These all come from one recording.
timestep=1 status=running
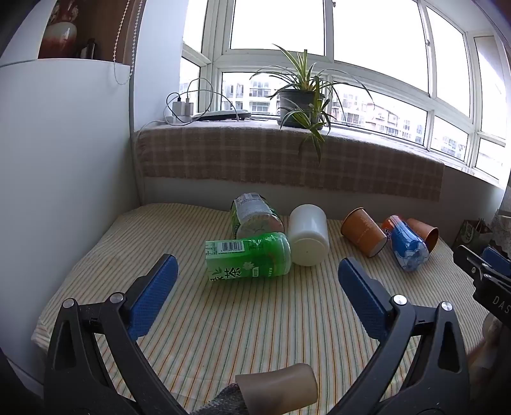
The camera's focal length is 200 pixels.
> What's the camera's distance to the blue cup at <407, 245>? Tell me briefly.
Somewhere near 11.0 in.
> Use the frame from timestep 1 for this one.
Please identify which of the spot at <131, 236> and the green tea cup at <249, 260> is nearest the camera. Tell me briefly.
The green tea cup at <249, 260>, it seems.
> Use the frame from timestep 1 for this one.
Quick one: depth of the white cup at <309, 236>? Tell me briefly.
Somewhere near 11.1 in.
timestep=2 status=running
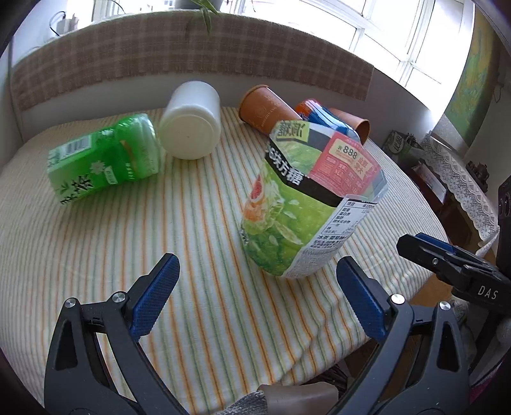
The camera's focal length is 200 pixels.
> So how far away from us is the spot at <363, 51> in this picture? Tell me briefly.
40.3 in or so.
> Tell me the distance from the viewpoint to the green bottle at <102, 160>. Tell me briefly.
I'd say 5.2 in.
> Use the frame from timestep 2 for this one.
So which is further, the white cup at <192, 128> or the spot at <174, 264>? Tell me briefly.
The white cup at <192, 128>, I'd say.
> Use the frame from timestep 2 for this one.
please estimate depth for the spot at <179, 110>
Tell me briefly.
Around 6.8 in.
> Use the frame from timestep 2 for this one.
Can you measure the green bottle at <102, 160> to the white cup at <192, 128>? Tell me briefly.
That's roughly 3.8 in.
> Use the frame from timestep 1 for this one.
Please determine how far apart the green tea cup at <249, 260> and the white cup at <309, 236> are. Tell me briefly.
Around 3.8 in, point to point.
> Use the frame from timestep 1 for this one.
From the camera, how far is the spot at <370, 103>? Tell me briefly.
I'd estimate 40.8 in.
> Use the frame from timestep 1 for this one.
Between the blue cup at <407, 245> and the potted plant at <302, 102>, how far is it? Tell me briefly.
Straight line: 17.8 in.
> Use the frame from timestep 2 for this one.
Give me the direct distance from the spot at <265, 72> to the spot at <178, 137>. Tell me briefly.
That's roughly 11.3 in.
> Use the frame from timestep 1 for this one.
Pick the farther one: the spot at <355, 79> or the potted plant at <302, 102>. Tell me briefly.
That would be the potted plant at <302, 102>.
